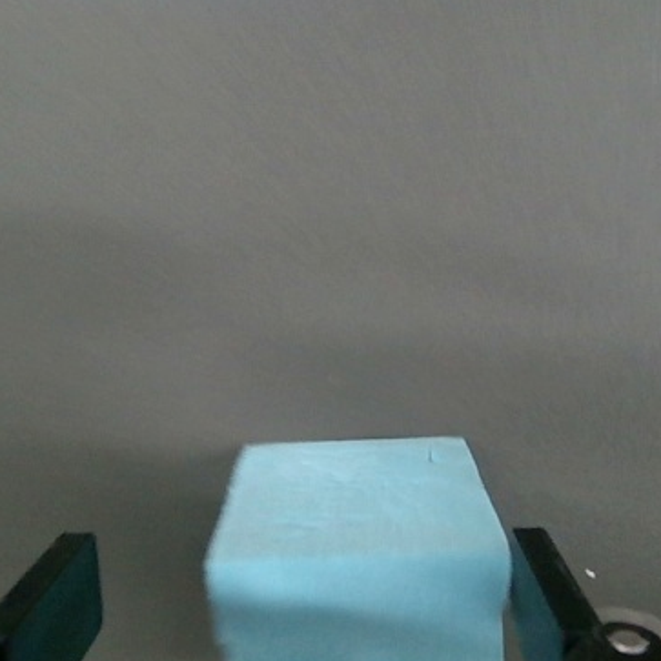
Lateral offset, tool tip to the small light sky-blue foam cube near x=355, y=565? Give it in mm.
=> right by 11mm
